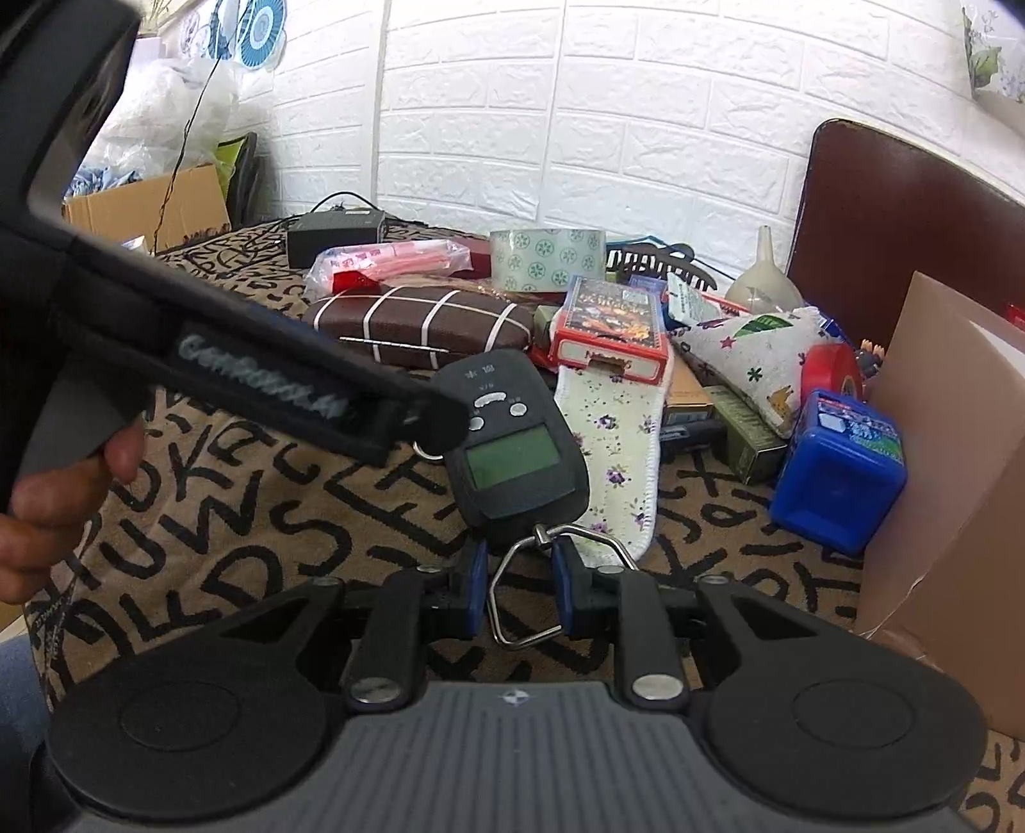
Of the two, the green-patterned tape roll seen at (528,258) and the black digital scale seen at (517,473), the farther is the green-patterned tape roll.
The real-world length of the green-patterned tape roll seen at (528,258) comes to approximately 3.0 in.
